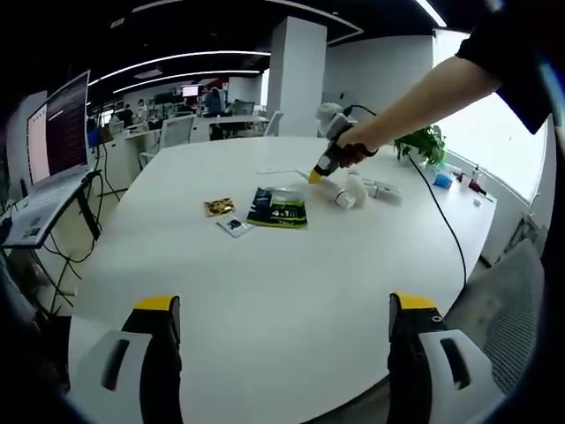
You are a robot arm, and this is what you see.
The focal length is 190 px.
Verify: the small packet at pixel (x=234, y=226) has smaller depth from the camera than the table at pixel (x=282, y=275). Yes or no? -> No.
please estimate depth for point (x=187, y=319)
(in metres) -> 0.178 metres.
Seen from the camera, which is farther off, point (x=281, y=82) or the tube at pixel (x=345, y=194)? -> Point (x=281, y=82).
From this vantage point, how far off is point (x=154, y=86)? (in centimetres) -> 405.2 centimetres.
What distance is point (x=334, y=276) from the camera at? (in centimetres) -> 25.9 centimetres.
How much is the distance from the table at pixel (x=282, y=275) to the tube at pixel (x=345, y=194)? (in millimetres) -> 257 millimetres.
